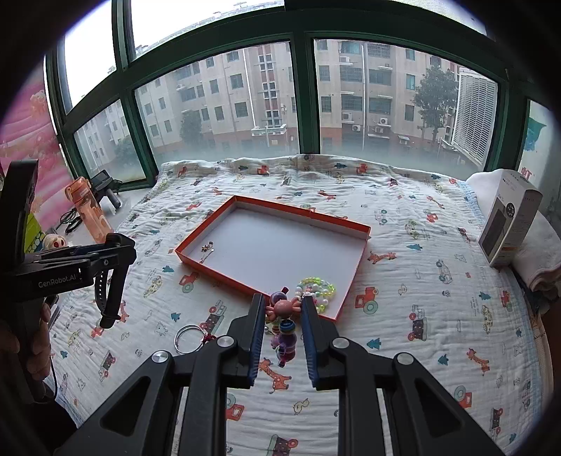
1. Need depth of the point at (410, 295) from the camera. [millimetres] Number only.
276
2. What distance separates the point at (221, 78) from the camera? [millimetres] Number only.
465
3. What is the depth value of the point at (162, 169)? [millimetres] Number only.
655
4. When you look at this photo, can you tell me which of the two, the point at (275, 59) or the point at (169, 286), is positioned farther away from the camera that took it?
point at (275, 59)
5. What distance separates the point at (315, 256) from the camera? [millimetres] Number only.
358
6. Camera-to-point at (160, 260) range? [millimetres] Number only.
391
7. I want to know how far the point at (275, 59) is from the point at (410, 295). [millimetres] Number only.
608
